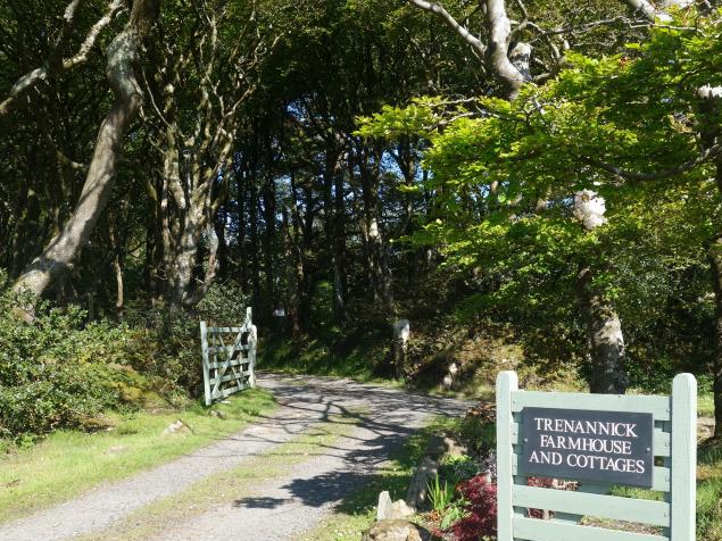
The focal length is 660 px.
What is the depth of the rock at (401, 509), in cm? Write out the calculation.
Opposite edges: (390, 511), (415, 511)
Physical span ≈ 26.5 cm
Span in pixels = 415 − 390 = 25 px
Distance from the camera = focal length × physical span ÷ span in pixels = 660 × 26.5 ÷ 25 = 699.6 cm
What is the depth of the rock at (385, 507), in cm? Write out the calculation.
Opposite edges: (386, 490), (383, 519)
Physical span ≈ 30.3 cm
Span in pixels = √((386 − 383)² + (519 − 490)²) = 29 px
Distance from the camera = focal length × physical span ÷ span in pixels = 660 × 30.3 ÷ 29 = 689.6 cm
